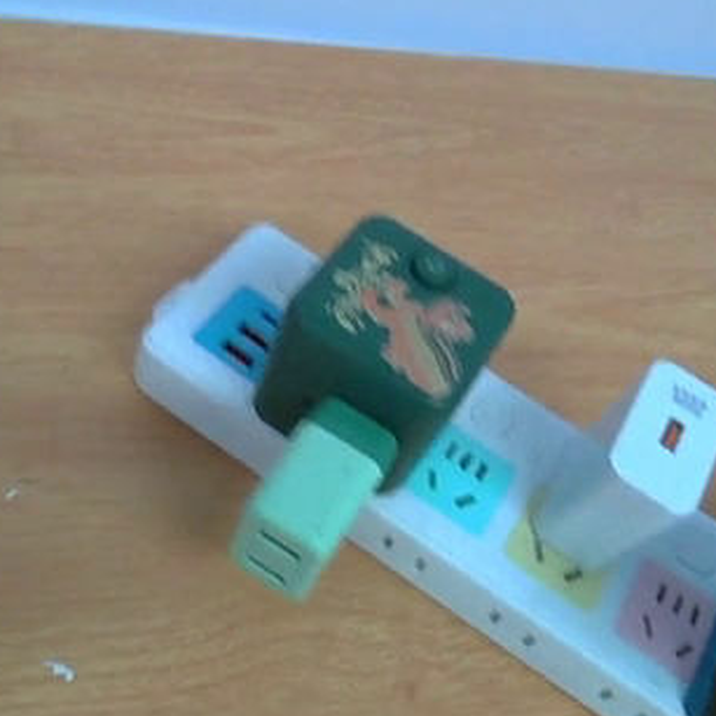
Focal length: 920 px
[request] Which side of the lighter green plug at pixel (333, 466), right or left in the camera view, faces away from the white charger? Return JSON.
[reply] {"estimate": "left"}
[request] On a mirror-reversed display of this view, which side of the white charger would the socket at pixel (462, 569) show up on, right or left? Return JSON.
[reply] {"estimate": "right"}
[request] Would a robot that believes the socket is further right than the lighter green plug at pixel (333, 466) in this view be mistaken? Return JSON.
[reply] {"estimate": "no"}
